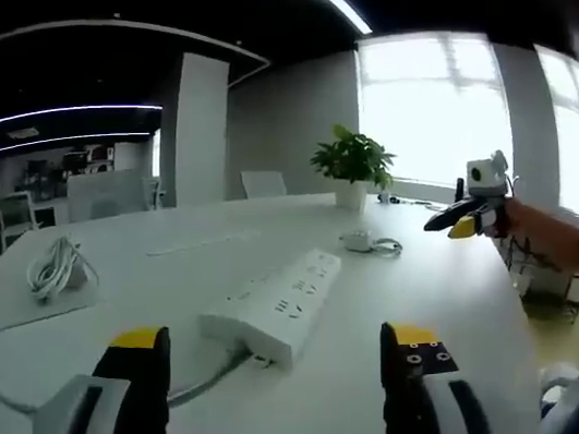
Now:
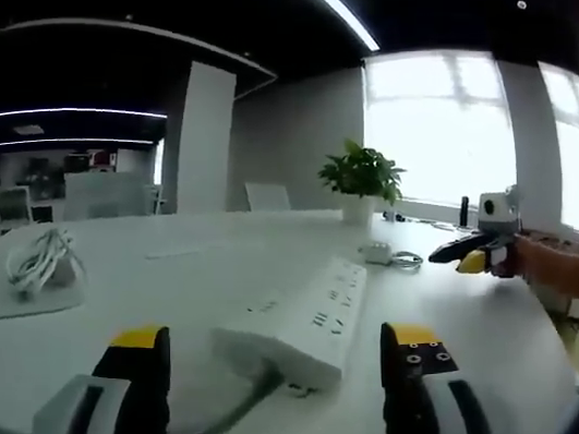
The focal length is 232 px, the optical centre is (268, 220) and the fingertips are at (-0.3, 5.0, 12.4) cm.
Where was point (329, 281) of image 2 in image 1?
[300, 272]
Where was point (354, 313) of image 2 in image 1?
[320, 300]
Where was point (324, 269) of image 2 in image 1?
[301, 260]
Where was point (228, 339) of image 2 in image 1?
[210, 322]
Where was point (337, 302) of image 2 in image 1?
[303, 291]
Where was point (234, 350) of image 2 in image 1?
[214, 331]
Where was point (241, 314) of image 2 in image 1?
[223, 302]
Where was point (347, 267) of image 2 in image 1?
[321, 258]
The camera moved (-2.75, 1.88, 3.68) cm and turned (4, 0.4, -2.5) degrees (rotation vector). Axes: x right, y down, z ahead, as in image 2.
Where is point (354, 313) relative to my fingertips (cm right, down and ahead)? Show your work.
Match in image 1: (320, 300)
Lens distortion: too large to triangulate
Depth by eye ≈ 16.9 cm
Right of the camera ≈ 7.0 cm
Down from the camera ≈ 7.6 cm
Offset = (right, down, depth) - fingertips = (7.0, 7.6, 16.9) - (-0.3, 5.0, 12.4) = (7.3, 2.6, 4.5) cm
Would the fingertips close on that exact spot? no
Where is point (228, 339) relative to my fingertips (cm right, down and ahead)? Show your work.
Match in image 1: (210, 322)
Lens distortion: too large to triangulate
Depth by eye ≈ 13.4 cm
Right of the camera ≈ -2.6 cm
Down from the camera ≈ 7.7 cm
Offset = (right, down, depth) - fingertips = (-2.6, 7.7, 13.4) - (-0.3, 5.0, 12.4) = (-2.3, 2.7, 1.0) cm
Would the fingertips close on that exact spot? no
